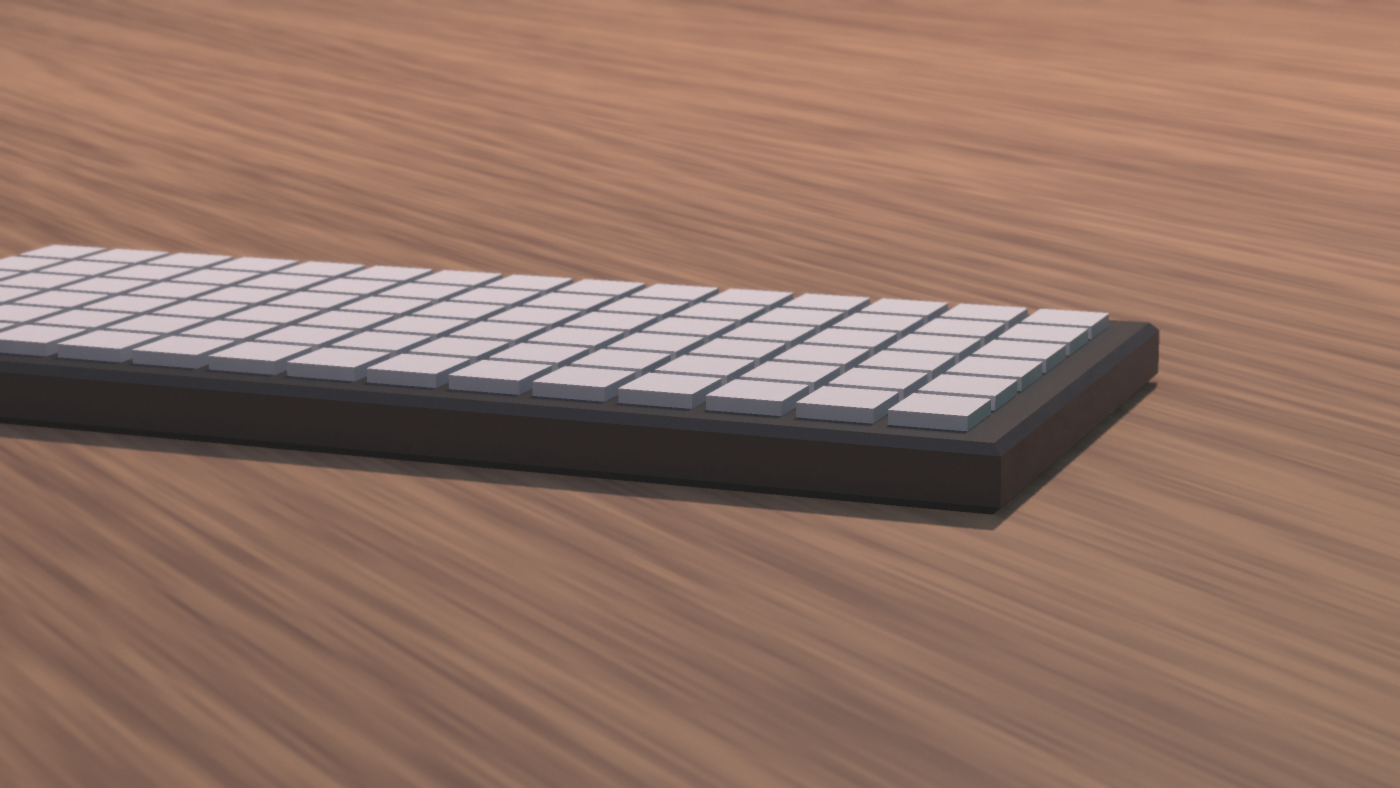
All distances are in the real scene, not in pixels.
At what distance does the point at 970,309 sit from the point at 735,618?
0.636ft

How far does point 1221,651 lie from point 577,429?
159 mm

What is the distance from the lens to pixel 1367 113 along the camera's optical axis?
115.0 centimetres

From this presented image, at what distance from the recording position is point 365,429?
59.6cm

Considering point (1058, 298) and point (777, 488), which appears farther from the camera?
point (1058, 298)

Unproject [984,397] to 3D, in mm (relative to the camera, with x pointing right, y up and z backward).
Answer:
(56, -1, -575)

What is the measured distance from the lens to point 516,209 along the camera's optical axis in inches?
36.39

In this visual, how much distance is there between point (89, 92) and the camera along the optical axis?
1.256 m

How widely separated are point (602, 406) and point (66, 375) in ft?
0.404

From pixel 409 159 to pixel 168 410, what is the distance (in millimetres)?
436

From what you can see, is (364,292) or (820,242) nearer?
(364,292)

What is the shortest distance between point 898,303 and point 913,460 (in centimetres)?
12.3

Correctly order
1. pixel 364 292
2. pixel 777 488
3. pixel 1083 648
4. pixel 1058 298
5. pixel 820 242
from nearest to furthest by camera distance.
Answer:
pixel 1083 648, pixel 777 488, pixel 364 292, pixel 1058 298, pixel 820 242

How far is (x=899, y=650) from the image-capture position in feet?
1.536

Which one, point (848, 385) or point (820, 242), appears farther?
point (820, 242)

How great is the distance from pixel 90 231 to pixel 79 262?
0.519ft

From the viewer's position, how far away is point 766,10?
1.629 m

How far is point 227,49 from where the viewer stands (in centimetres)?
143.5

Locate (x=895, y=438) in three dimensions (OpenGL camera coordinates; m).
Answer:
(0.037, -0.009, -0.554)

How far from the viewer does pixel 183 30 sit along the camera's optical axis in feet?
5.042

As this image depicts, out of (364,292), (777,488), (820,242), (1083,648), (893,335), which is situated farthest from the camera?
(820,242)

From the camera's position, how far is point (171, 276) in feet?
2.342

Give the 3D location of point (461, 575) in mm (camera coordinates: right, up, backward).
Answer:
(-42, -32, -513)
